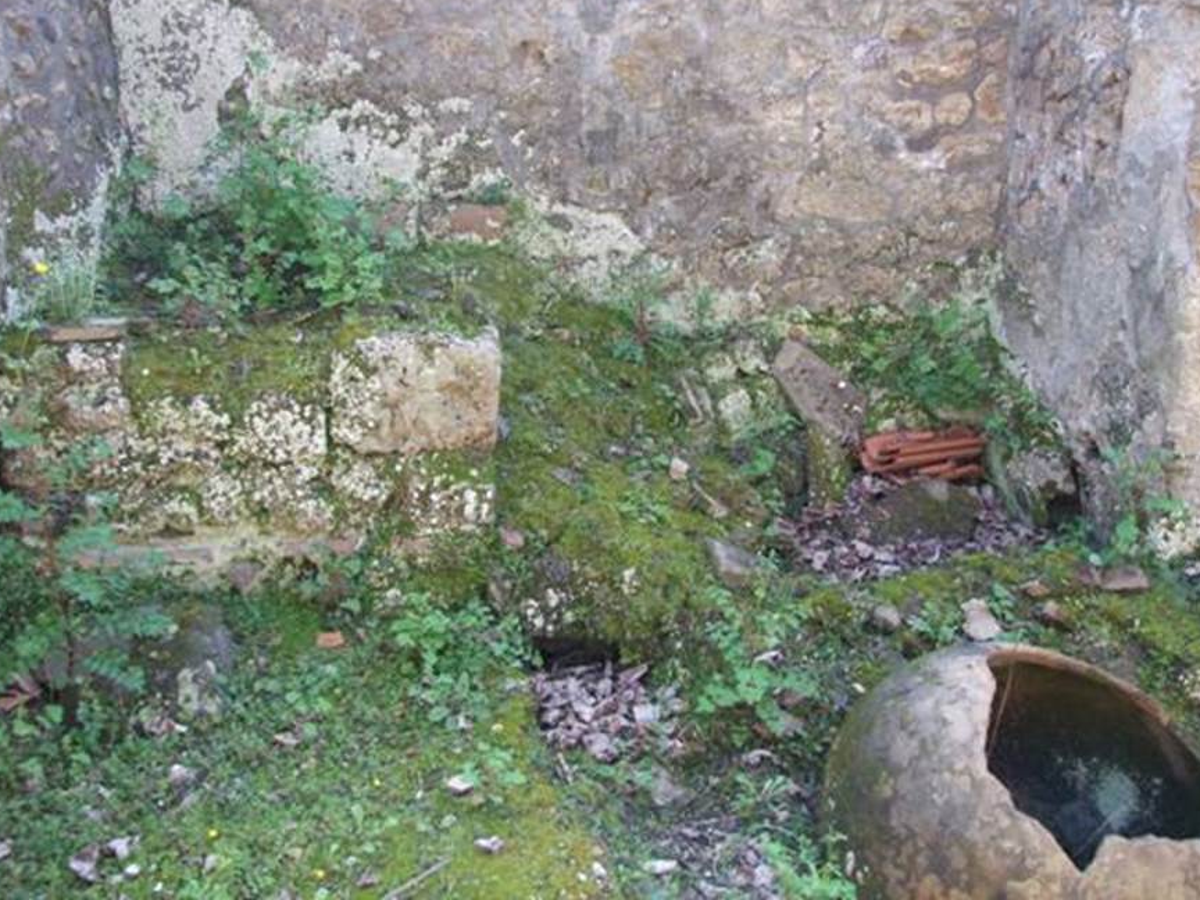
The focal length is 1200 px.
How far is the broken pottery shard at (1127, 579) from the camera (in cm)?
373.4
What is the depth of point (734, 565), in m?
3.668
